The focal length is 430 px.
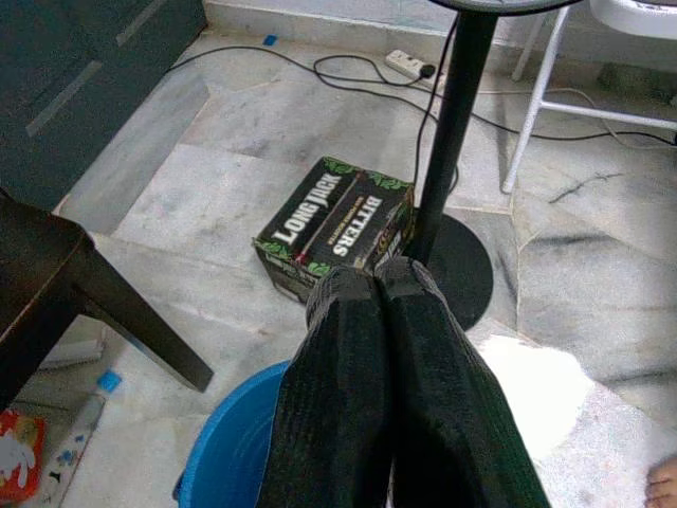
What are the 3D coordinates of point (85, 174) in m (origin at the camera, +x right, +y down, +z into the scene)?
(-0.569, -0.177, 0.966)

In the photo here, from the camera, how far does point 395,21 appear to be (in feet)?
3.584

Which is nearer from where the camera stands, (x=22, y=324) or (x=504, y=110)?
(x=22, y=324)

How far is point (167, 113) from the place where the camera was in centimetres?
105.3

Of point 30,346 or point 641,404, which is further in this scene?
point 641,404

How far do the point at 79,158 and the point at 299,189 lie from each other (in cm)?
54.3

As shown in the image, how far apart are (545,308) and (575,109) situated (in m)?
0.382

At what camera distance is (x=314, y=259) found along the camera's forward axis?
666mm

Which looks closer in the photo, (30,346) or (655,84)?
(30,346)

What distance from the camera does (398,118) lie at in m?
1.026

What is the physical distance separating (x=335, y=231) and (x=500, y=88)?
2.217ft

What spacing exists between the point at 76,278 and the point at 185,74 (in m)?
0.917

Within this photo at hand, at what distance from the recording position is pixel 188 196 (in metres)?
0.926

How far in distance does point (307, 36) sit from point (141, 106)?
0.475m

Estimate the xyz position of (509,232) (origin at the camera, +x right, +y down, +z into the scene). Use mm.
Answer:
(341, -41, 860)

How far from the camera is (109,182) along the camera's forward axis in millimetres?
951

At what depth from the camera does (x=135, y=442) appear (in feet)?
2.220

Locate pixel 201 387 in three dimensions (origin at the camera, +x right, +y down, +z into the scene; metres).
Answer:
(-0.224, 0.221, 0.706)

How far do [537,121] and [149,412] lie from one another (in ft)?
3.306

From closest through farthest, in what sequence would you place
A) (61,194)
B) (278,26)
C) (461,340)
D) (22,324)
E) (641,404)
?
(461,340), (22,324), (641,404), (61,194), (278,26)

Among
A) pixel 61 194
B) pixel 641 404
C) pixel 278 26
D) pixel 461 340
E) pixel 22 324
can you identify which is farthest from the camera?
pixel 278 26

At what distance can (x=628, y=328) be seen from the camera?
29.93 inches

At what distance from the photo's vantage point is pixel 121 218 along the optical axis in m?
0.905
